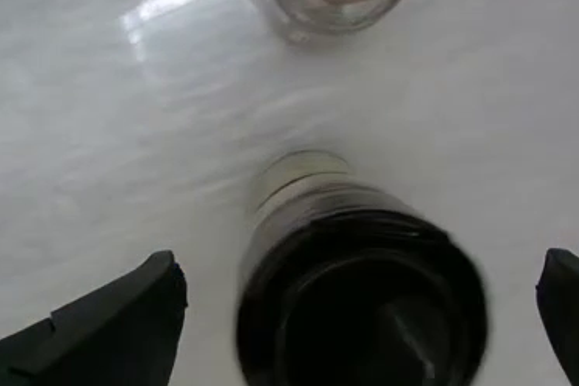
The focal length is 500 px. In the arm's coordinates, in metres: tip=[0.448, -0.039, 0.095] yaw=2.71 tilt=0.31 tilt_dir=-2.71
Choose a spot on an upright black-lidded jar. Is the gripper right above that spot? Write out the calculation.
Upright black-lidded jar: at (360, 324)
Where the gripper would land: (361, 277)
Offset right in the picture: about -0.007 m
Offset up in the picture: about -0.002 m
Picture right, in the arm's axes = (cos(yaw), sin(yaw)) = (cos(2.71), sin(2.71)) = (-0.908, 0.418)
Picture up, in the arm's axes = (-sin(yaw), cos(yaw)) = (-0.418, -0.908)
Move = offset right * picture right + offset up * picture up = -0.007 * (-0.908, 0.418) + (-0.002) * (-0.418, -0.908) = (0.007, -0.001) m
New position = tip + move = (0.448, -0.039) + (0.007, -0.001) = (0.455, -0.040) m
Distance to move = sqrt(0.007^2 + (-0.001)^2) = 0.007 m
Lined up (within 0.02 m)? 0.007 < 0.02, so yes
